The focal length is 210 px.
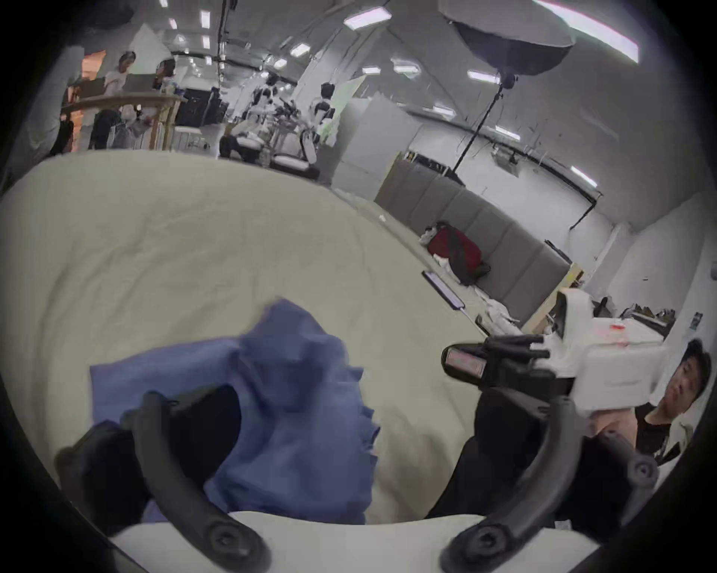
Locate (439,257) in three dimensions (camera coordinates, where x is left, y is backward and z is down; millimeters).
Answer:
(-332, -839, -122)

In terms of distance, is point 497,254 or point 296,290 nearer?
point 296,290

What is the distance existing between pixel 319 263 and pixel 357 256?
132mm

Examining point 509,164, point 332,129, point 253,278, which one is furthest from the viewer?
point 509,164

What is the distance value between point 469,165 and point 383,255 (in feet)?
24.266

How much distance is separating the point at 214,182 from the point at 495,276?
1.085 meters

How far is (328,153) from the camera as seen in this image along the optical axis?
3.093m

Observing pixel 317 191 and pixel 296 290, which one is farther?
pixel 317 191

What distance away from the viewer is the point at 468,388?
0.302m

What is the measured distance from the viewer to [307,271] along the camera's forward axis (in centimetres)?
34.5

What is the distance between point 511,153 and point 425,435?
23.914 ft

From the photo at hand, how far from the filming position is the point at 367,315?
0.330m

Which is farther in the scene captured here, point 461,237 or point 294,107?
point 294,107

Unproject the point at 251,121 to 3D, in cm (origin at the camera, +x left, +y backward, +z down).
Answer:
(167.3, -236.8, -259.0)

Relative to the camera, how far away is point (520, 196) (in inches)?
185.02

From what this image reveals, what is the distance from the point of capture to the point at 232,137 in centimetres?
231.8

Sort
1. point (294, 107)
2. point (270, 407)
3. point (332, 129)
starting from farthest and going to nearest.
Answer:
point (332, 129) → point (294, 107) → point (270, 407)

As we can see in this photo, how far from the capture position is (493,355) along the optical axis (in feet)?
0.503

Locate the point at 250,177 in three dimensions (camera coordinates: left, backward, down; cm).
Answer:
(38.5, -62.3, -38.9)

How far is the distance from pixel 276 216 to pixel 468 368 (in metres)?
0.475

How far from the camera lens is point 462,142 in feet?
17.539

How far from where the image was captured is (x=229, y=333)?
0.189 m

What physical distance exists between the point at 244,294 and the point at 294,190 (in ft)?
1.990
